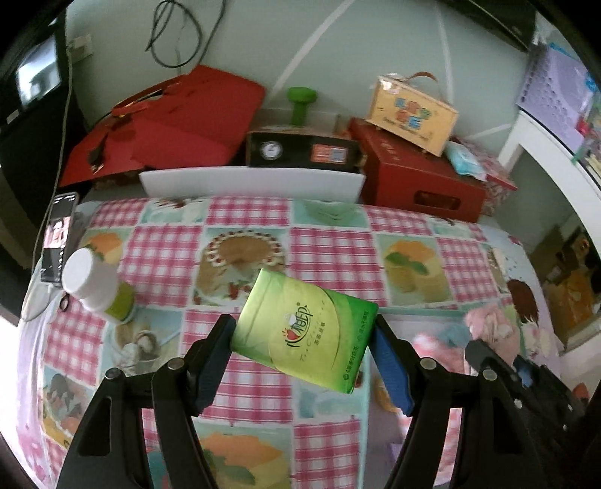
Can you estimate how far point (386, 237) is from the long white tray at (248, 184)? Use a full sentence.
The distance from the long white tray at (248, 184) to point (386, 237) is 23.9 cm.
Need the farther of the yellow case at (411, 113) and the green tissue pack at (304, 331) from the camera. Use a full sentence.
For the yellow case at (411, 113) versus the green tissue pack at (304, 331), the deeper object is the yellow case.
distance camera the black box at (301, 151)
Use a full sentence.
In this image, the depth of the black box at (301, 151) is roughly 34.1 cm.
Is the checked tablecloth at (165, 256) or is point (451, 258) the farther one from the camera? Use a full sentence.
Of the checked tablecloth at (165, 256) and point (451, 258), the more distant from the viewpoint is point (451, 258).
